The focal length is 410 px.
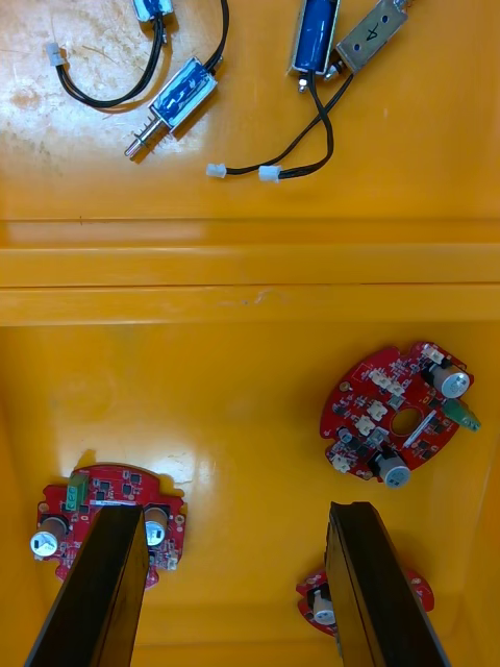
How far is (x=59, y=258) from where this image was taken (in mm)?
148

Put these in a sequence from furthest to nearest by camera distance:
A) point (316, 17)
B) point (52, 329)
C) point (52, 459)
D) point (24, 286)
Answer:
point (52, 459), point (52, 329), point (316, 17), point (24, 286)

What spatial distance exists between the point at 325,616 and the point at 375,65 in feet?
1.049

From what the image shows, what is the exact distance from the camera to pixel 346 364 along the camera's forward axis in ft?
0.760

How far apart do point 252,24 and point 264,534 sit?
0.287 m

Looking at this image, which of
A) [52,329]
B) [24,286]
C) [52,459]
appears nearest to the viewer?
[24,286]

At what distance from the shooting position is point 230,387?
23.4cm

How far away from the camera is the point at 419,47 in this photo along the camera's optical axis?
18.6 cm

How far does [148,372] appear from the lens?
23.0 cm

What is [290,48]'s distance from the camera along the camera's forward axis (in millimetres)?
185

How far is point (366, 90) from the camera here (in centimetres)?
19.1

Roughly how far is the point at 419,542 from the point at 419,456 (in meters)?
0.074

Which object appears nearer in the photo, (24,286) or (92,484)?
(24,286)

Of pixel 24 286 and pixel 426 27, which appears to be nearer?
pixel 24 286

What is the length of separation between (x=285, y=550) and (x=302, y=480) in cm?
5.8

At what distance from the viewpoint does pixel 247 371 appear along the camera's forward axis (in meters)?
0.231

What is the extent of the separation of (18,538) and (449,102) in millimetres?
343

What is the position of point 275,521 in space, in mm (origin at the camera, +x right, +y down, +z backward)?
(23, 129, -266)

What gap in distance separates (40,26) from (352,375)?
0.222m

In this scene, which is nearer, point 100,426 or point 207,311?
point 207,311

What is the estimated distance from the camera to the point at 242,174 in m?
0.198

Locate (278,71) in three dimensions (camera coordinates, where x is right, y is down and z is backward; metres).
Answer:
(0.018, -0.117, -0.188)

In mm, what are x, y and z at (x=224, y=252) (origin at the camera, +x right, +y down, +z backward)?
(-6, -26, -150)
